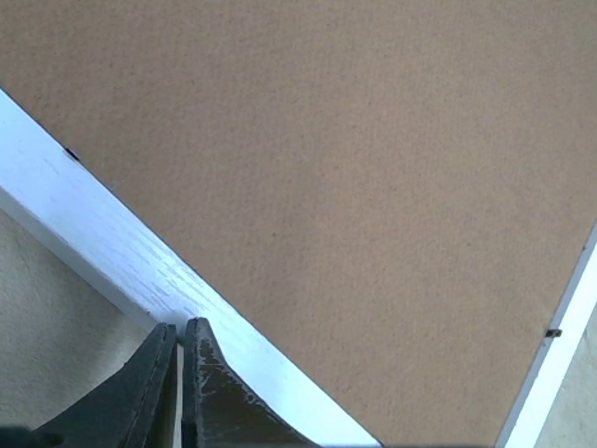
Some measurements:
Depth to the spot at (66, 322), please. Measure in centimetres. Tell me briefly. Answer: In this image, the depth of the spot at (66, 322) is roughly 15.0 cm.
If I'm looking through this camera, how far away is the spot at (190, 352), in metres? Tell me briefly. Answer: Relative to the camera, the spot at (190, 352) sits at a depth of 0.116 m.
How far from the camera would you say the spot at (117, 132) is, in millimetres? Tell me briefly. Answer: From the lens, the spot at (117, 132) is about 143 mm away.
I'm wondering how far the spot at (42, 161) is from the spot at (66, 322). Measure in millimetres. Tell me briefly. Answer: Going straight from the spot at (66, 322) to the spot at (42, 161) covers 50 mm.
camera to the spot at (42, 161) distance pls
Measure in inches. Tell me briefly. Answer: In this image, the depth of the spot at (42, 161) is roughly 5.0 in.
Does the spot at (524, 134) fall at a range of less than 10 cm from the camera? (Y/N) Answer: N.
